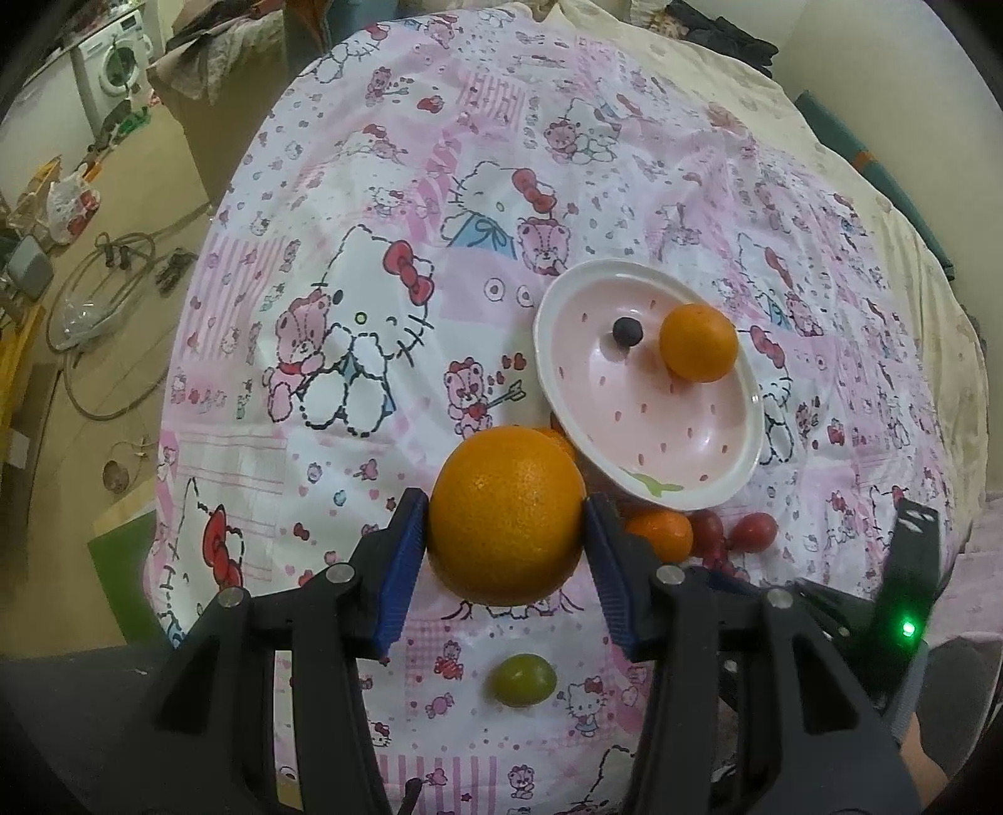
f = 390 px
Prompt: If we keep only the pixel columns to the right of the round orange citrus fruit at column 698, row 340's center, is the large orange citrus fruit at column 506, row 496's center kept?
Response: No

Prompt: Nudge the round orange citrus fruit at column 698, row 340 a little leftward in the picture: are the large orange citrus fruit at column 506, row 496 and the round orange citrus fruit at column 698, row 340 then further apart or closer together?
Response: Closer together

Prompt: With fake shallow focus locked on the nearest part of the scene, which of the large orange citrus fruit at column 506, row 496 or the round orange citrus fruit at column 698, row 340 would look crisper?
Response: The large orange citrus fruit

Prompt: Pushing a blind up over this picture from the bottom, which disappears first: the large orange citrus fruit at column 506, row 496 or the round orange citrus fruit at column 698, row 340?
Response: The large orange citrus fruit

